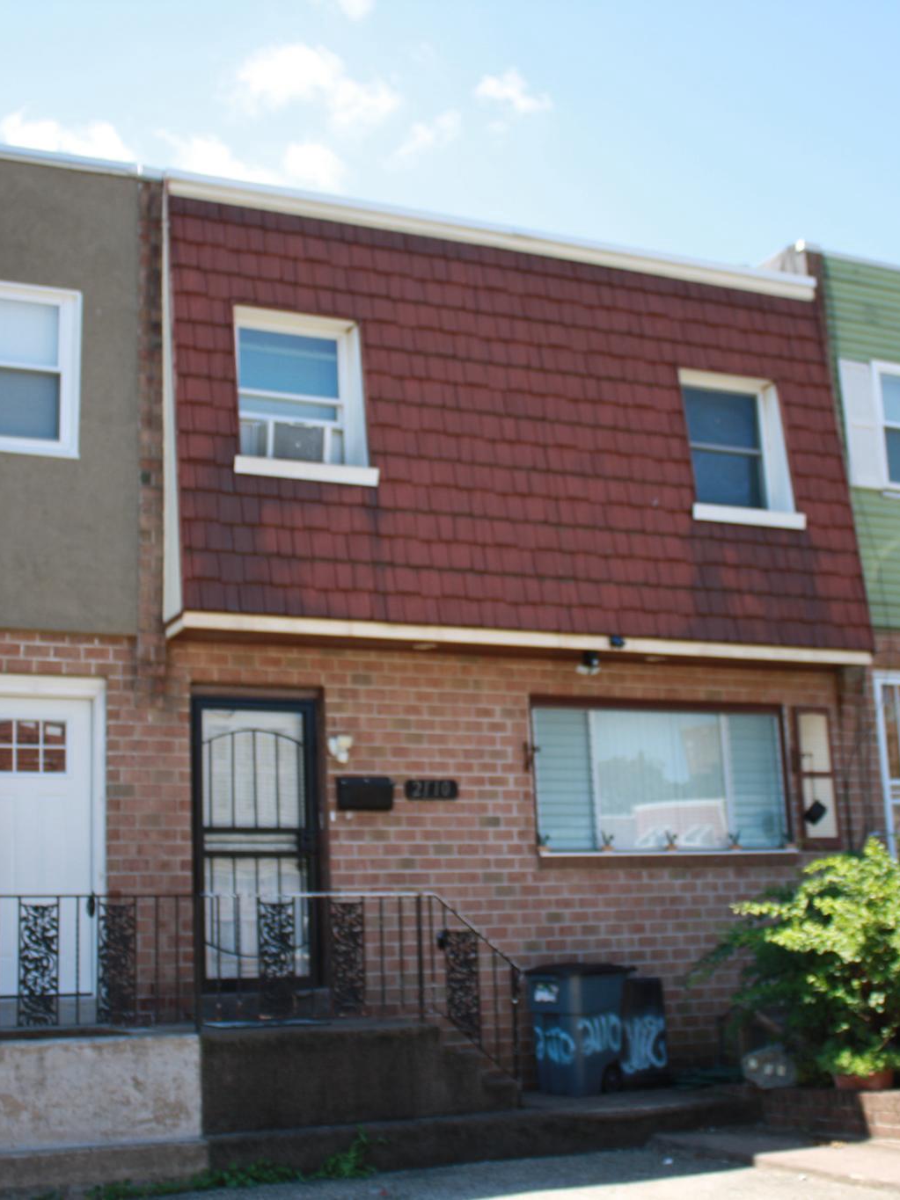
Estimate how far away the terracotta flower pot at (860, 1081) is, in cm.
1039.8
